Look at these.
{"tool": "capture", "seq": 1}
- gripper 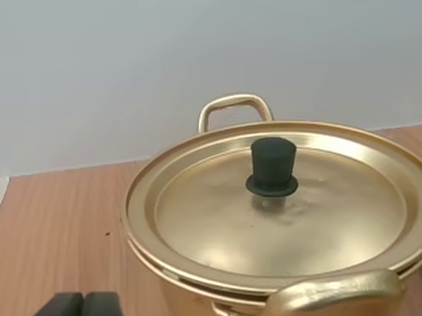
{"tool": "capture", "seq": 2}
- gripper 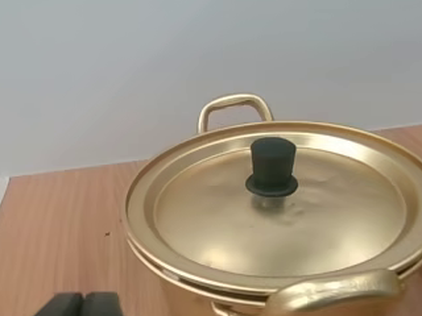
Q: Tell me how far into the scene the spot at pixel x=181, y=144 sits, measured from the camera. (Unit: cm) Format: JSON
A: {"estimate_cm": 34.3}
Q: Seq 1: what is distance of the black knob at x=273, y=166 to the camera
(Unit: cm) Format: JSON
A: {"estimate_cm": 27.4}
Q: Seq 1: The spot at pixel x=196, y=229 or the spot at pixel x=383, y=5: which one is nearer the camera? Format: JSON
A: {"estimate": "spot at pixel x=196, y=229"}
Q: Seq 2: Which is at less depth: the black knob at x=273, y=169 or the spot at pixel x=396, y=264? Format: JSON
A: {"estimate": "spot at pixel x=396, y=264"}
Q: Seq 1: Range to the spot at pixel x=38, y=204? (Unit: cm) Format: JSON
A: {"estimate_cm": 43.7}
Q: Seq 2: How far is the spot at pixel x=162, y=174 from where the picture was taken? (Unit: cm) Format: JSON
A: {"estimate_cm": 31.8}
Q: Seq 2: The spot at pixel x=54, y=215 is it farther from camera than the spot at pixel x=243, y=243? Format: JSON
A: {"estimate": true}
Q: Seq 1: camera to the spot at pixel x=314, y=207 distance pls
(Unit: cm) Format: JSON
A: {"estimate_cm": 27.7}
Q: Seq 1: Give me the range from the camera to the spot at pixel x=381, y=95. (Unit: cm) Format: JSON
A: {"estimate_cm": 49.5}
